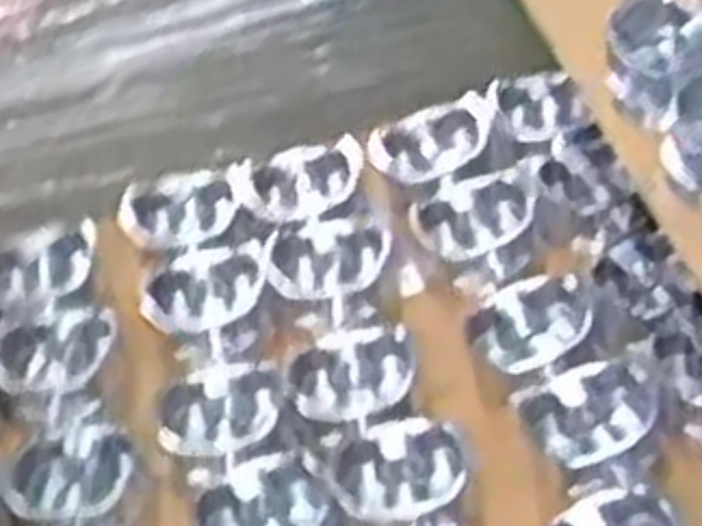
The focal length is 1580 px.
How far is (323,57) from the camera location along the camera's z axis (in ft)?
3.526

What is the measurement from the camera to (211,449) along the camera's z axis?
0.887m

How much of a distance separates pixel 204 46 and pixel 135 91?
0.056 m

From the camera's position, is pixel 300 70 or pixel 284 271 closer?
pixel 284 271

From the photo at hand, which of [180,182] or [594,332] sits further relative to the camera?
[180,182]

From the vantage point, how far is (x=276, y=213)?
40.70 inches

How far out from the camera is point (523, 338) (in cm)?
91.7

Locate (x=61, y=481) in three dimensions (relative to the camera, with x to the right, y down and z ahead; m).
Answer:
(-0.158, 0.120, 0.881)

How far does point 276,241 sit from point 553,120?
201 mm

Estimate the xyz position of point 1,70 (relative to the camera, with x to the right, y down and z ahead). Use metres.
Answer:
(-0.221, -0.122, 1.028)

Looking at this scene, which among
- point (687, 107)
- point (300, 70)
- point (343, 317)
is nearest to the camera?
point (687, 107)

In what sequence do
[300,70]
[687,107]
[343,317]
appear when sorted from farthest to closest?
[300,70] > [343,317] > [687,107]

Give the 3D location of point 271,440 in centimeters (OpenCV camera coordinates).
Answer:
(-4.4, 10.1, 90.0)

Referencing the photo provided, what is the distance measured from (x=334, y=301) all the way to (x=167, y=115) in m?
0.208

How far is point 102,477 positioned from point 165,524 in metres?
0.046

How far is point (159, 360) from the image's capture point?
100.9cm

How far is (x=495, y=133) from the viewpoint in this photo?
1024mm

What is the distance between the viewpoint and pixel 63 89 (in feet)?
3.453

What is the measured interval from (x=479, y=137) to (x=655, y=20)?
6.37 inches

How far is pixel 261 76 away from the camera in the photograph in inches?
42.58

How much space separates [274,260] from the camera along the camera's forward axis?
97.5cm

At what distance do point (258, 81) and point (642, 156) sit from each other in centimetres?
30.0
